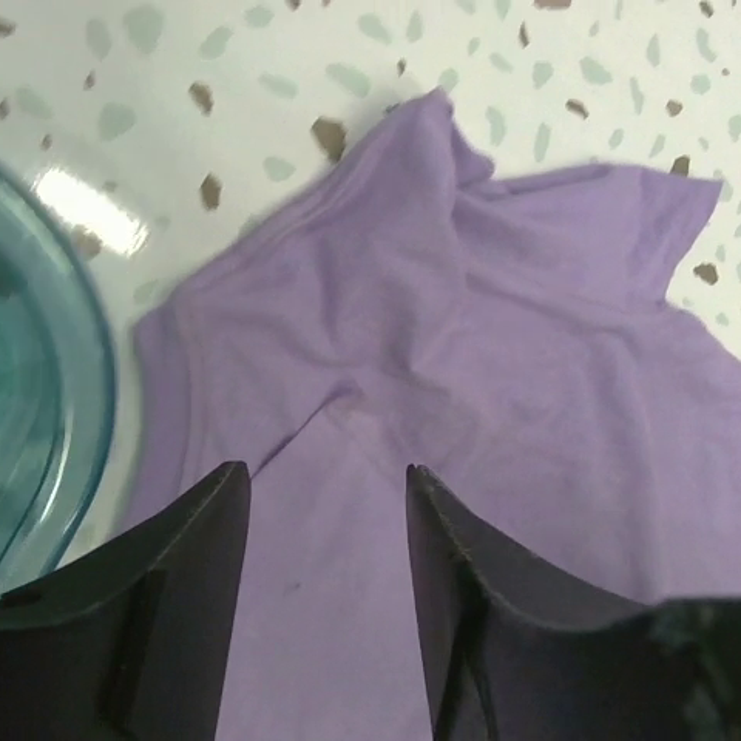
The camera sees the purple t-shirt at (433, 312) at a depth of 26.6 cm.
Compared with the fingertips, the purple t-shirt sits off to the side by 4.2 cm right.
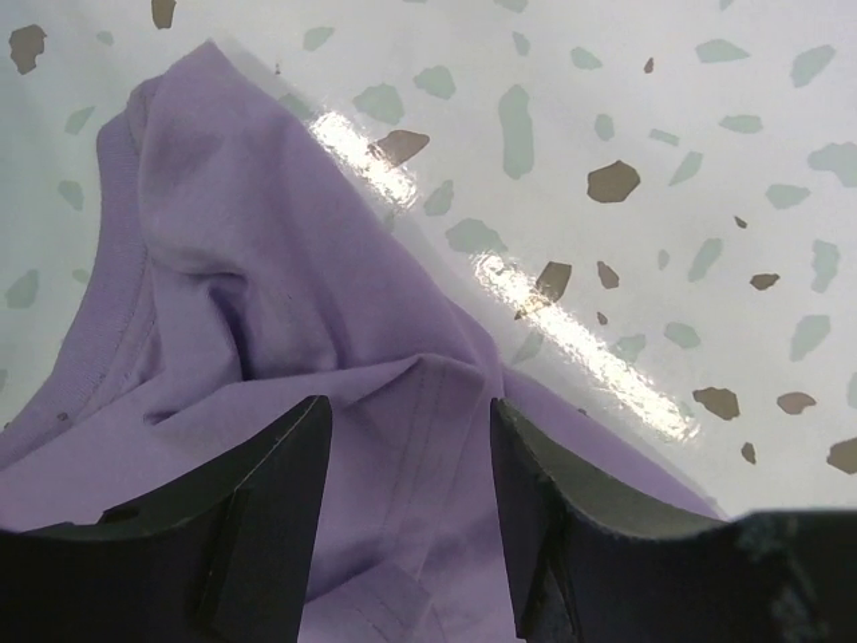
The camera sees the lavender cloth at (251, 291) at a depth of 17.0 cm.
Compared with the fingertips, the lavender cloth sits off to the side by 5.2 cm left.
